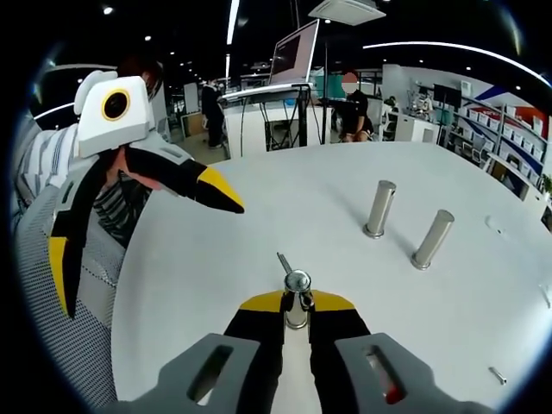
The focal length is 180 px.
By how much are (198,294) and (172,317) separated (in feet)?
0.118

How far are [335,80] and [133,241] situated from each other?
1.812m

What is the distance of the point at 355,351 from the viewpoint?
0.046 meters

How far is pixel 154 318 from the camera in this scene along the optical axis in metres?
0.110

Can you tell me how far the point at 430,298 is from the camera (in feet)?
0.388

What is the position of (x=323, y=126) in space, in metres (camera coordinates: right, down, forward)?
(0.358, -0.875, 1.725)

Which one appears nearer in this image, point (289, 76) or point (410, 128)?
point (289, 76)

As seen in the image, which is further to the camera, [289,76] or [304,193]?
[289,76]

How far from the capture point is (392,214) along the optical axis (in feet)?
0.740

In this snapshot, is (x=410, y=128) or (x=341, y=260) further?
(x=410, y=128)

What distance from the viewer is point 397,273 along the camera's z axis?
0.489 ft

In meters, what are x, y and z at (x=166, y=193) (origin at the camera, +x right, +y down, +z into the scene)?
(-0.237, -0.034, 0.296)

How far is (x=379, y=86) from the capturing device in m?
4.218

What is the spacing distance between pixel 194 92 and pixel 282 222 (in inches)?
202.73

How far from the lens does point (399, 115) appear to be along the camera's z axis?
2.521 m

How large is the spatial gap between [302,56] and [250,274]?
0.599m

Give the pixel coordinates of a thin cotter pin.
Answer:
(281, 260)

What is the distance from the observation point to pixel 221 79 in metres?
3.677
